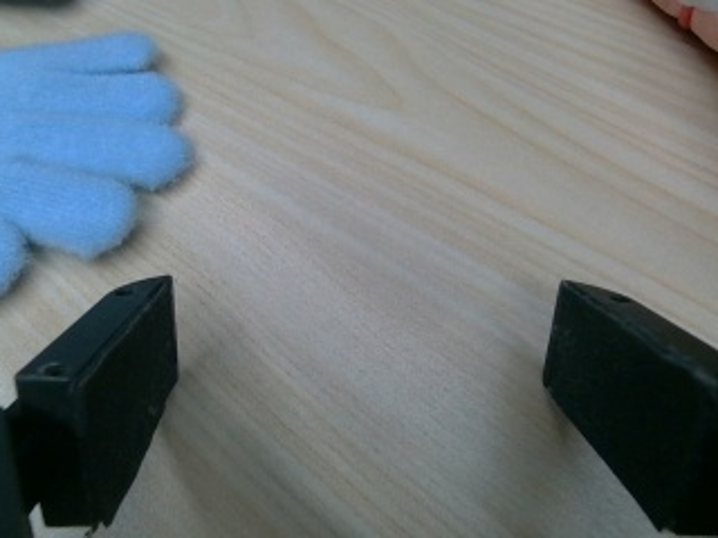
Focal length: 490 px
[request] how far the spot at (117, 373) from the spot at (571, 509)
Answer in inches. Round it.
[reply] 3
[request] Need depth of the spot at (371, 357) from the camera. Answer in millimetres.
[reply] 106
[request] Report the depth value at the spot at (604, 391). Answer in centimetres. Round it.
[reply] 8
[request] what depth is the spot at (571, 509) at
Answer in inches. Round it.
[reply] 4
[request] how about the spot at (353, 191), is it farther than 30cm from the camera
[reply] no
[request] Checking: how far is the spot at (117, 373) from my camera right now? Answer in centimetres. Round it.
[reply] 6
